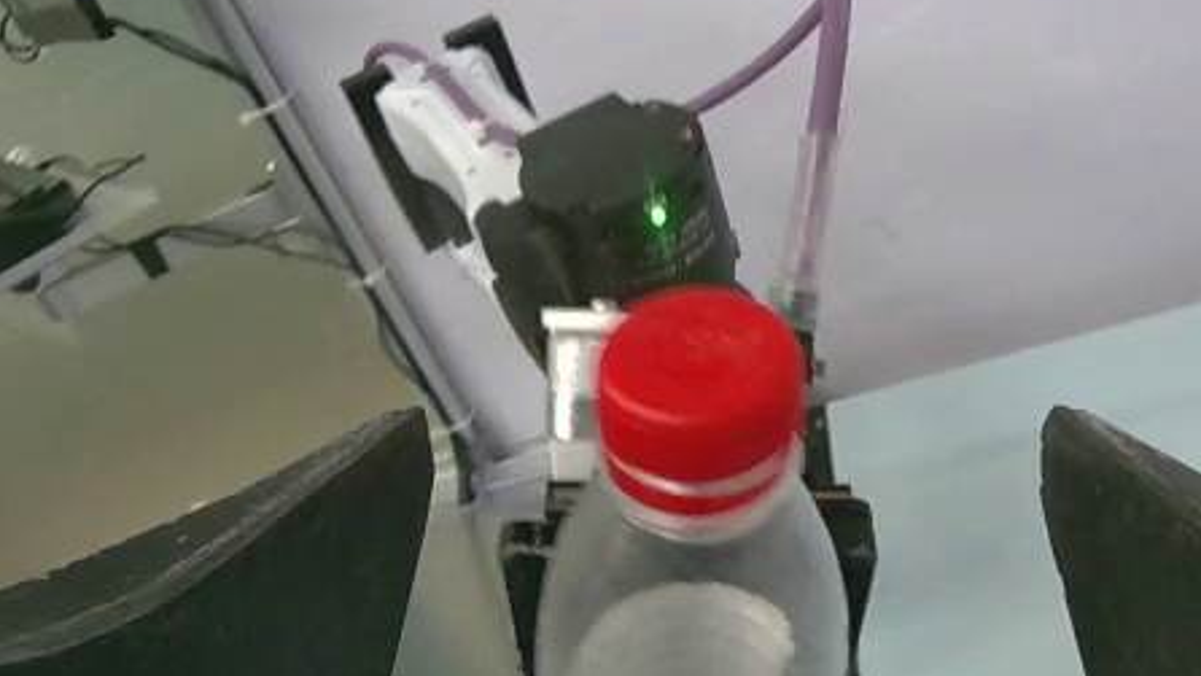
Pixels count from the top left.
Can I get the width of the red cap at x=704, y=375 (cm)? 3.0
